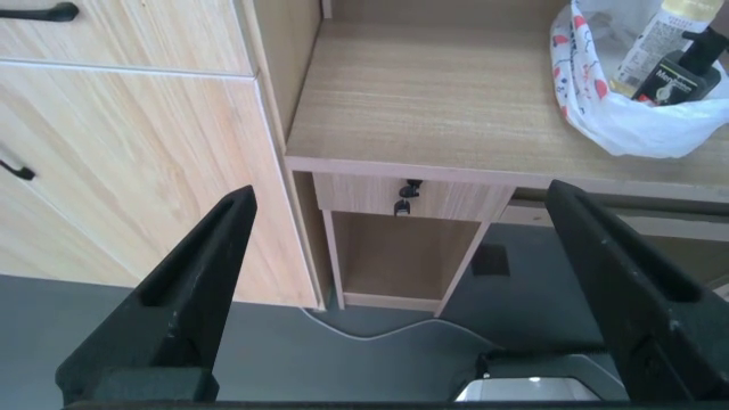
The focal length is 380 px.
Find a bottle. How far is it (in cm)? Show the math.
Pixel: (685, 78)
Opposite edges: (666, 56), (708, 93)
Apparent size = √((708 - 666)² + (93 - 56)²) = 56 px
Real size ≈ 6.2 cm
Distance from the camera = focal length · real size / apparent size = 380 · 6.2 / 56 = 42.1 cm
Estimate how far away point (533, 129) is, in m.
0.507
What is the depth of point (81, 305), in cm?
106.8
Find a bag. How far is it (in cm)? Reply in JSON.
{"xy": [633, 129], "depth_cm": 43.5}
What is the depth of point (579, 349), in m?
1.015
